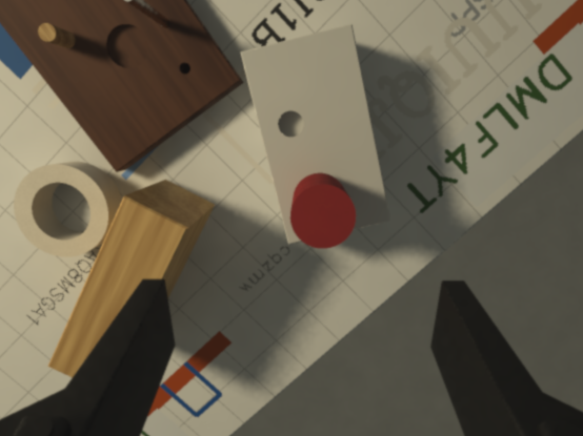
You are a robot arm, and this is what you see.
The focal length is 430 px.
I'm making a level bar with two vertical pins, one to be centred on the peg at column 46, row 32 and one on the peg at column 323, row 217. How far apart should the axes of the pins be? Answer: 15 centimetres
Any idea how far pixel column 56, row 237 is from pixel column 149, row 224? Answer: 8 centimetres
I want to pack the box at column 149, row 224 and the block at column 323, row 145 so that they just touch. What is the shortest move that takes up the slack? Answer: 4 centimetres
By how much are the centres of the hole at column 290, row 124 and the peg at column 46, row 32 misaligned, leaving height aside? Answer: 12 centimetres
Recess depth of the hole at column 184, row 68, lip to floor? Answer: 1 centimetre
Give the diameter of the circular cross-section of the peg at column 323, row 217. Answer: 3 centimetres
